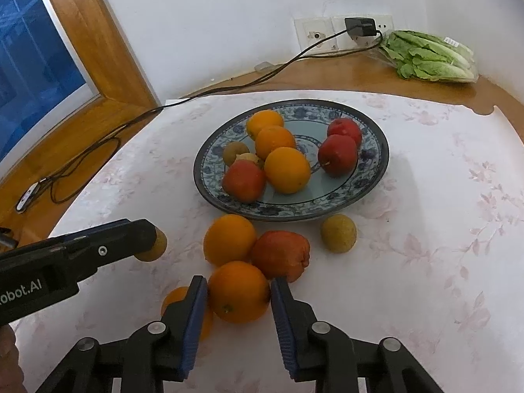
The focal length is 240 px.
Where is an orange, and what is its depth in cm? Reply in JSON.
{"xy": [239, 287], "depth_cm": 11.6}
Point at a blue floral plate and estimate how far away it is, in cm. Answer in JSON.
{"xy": [308, 118], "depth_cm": 24.0}
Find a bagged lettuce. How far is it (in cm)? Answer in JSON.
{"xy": [403, 50], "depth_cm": 27.1}
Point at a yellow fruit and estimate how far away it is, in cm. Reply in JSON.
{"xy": [338, 231], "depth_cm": 13.6}
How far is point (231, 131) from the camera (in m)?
0.252
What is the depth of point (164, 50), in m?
0.372
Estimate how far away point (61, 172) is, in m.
0.447
